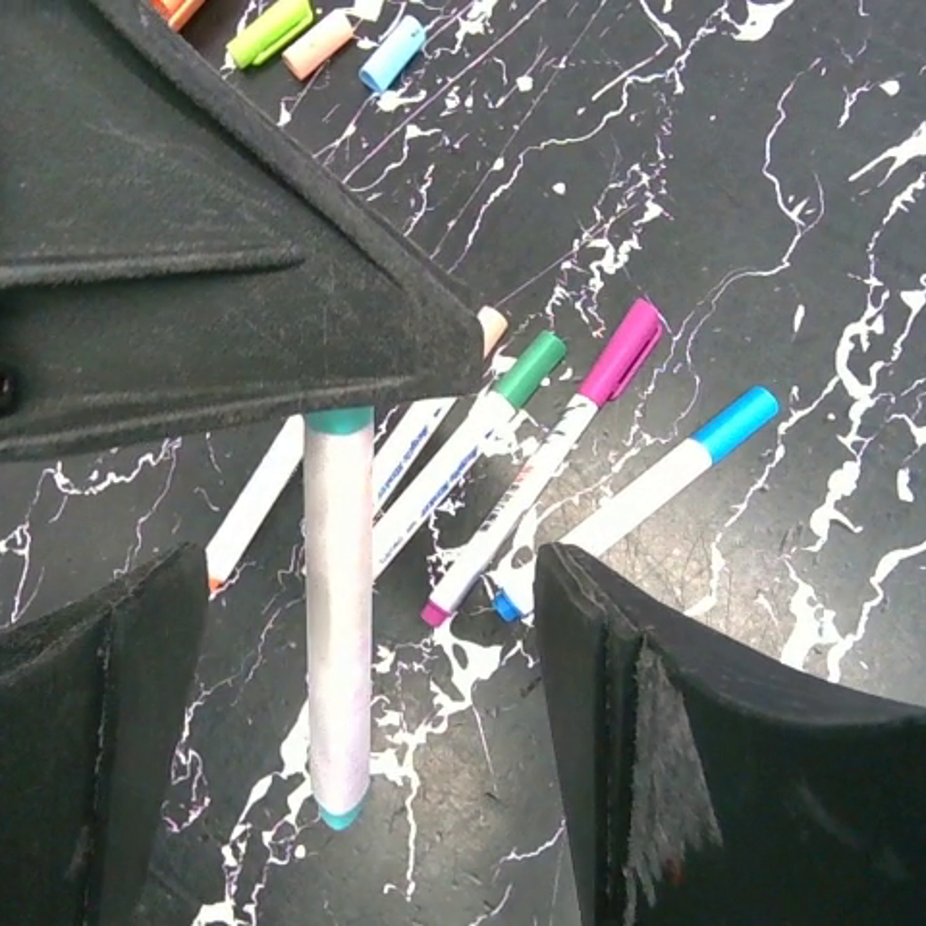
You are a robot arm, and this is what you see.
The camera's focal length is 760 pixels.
If I wanted my jaws lined up with the green cap at column 546, row 352, how far would I slide sideways? Right by 2.4 inches
Tell me which way, left or right, the TCP should go for the light blue cap at column 755, row 406. Right
Along the approach direction, how far must the gripper still advance to reach the green cap at column 546, row 352? 5.1 inches
With 2.1 inches more along my pointing direction, would I still be short of the light blue cap at column 755, row 406? (yes/no) Yes
